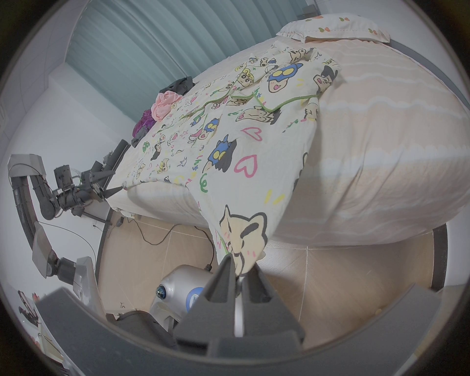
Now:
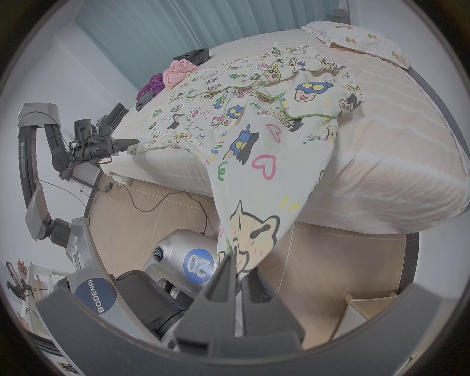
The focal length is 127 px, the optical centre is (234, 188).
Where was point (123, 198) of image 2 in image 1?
[133, 231]
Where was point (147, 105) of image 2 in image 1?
[142, 141]
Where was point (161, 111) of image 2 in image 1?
[149, 143]
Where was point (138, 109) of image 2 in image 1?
[134, 146]
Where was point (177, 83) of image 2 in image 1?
[165, 115]
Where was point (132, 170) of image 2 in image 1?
[131, 206]
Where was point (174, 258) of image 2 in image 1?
[177, 297]
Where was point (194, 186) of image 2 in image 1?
[188, 220]
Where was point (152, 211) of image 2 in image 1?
[160, 243]
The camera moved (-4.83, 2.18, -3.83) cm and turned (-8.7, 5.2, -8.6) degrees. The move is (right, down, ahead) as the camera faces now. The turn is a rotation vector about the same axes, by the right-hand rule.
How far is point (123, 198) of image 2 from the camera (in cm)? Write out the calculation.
Same point in image 1: (133, 231)
Lens distortion: too large to triangulate
Depth ≈ 106.1 cm
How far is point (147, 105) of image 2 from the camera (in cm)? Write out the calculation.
Same point in image 1: (142, 141)
Lens distortion: too large to triangulate
Depth ≈ 55.8 cm
